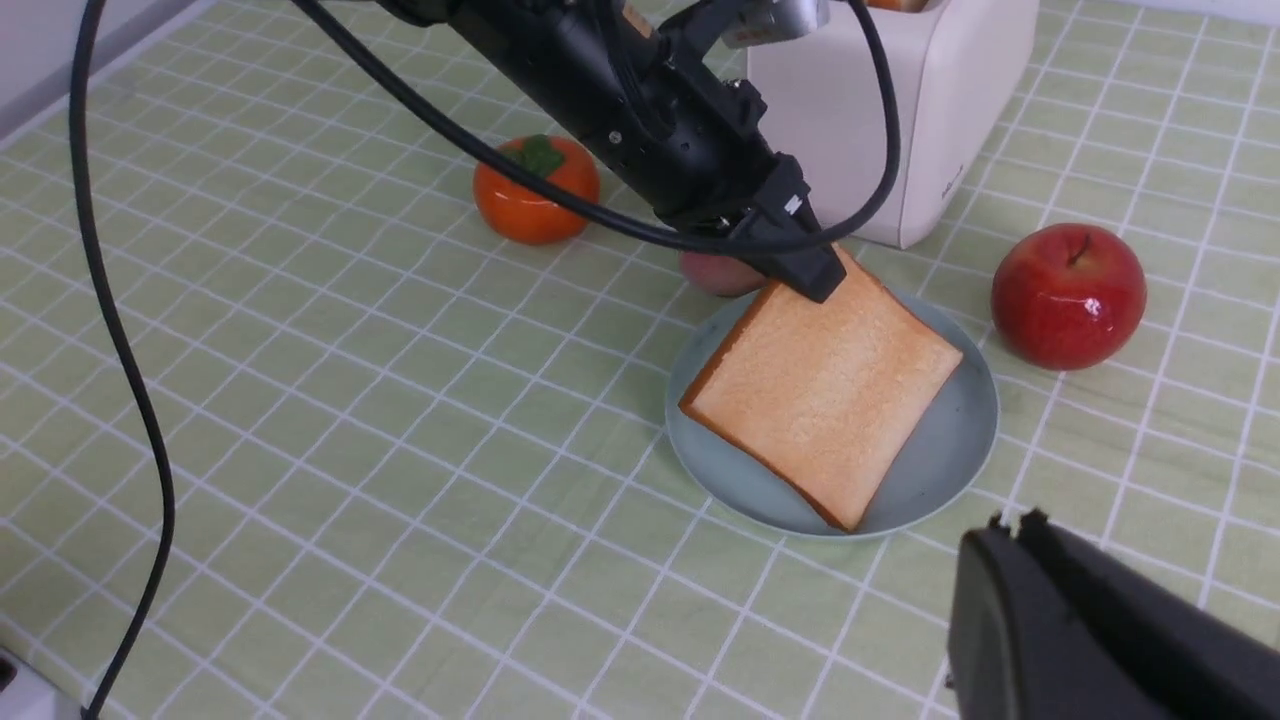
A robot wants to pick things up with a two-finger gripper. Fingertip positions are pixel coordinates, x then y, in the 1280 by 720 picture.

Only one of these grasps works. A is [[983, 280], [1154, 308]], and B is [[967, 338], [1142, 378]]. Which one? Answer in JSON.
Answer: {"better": "A", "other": "misses"}

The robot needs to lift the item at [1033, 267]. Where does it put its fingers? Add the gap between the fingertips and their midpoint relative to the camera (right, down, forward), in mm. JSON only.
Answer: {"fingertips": [[981, 295], [1153, 304]], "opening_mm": 90, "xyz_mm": [230, -43, 516]}

